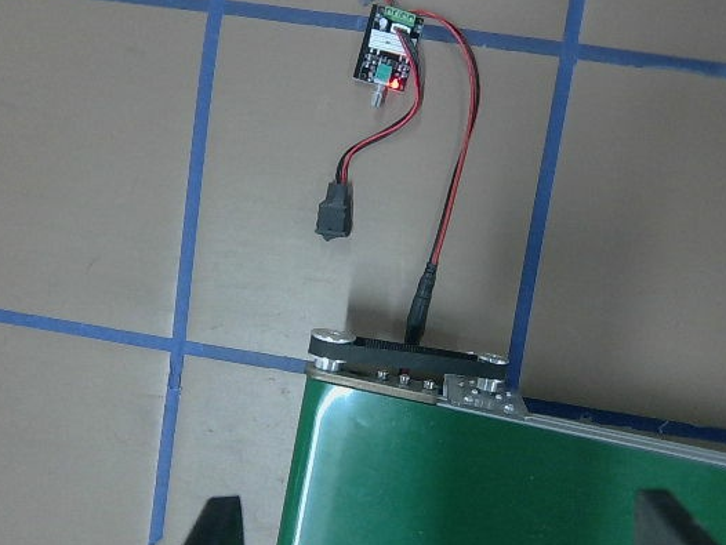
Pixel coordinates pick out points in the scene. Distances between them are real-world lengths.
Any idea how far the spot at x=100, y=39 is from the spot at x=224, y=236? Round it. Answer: 16cm.
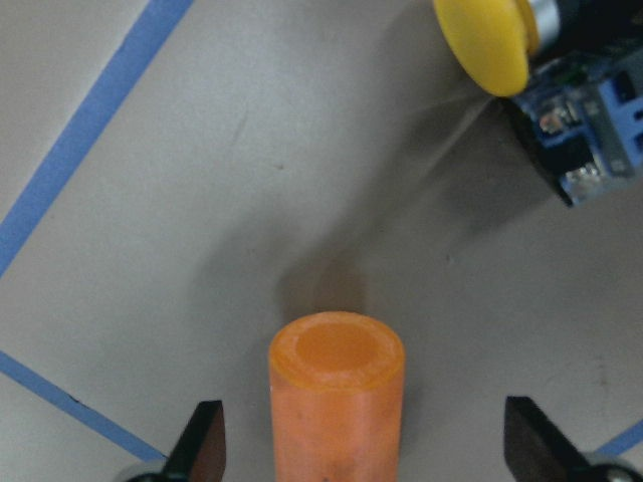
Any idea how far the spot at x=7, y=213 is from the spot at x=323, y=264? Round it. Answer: 11cm.
